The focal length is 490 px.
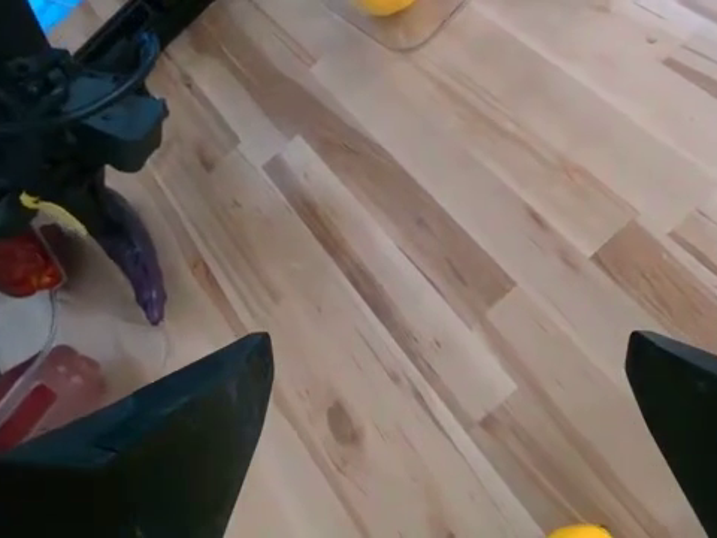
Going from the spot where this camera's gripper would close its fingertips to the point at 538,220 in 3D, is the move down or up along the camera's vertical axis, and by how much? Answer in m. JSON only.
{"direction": "up", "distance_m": 0.052}

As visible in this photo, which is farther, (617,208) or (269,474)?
(269,474)

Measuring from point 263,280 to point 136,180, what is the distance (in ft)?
0.64

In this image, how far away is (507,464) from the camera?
0.28 meters

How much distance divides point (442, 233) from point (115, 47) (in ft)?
1.41

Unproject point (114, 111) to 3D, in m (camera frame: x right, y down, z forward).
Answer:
(-0.162, -0.105, 0.343)

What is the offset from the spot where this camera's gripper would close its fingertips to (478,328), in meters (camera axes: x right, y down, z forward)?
(0.057, 0.021, 0.208)

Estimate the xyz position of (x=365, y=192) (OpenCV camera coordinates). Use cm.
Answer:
(0.7, -6.0, 38.3)

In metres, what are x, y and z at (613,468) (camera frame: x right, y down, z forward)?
(0.145, 0.114, 0.260)

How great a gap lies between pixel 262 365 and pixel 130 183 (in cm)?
45.4

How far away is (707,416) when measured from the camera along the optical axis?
76 millimetres

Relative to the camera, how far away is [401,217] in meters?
0.36

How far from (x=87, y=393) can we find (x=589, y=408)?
1.241ft

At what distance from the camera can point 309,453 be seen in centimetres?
33.9

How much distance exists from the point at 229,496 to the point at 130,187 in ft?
1.53

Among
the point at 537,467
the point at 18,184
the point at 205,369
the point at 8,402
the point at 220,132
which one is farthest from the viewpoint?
the point at 220,132

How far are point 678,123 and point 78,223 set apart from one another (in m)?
0.46

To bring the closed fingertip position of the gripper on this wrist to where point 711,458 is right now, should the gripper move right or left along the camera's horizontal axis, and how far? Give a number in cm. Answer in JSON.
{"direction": "right", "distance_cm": 3.7}

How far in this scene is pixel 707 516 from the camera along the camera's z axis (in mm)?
77

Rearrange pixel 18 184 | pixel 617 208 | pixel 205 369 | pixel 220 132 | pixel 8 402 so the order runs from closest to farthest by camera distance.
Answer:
pixel 205 369, pixel 617 208, pixel 18 184, pixel 8 402, pixel 220 132

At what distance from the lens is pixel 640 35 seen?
12.80 inches

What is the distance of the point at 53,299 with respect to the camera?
19.35 inches

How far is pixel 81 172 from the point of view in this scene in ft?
1.23

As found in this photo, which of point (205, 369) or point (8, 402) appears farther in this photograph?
point (8, 402)

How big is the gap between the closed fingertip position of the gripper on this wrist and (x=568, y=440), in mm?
212

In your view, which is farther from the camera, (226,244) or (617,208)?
(226,244)

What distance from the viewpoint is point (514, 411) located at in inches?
11.45
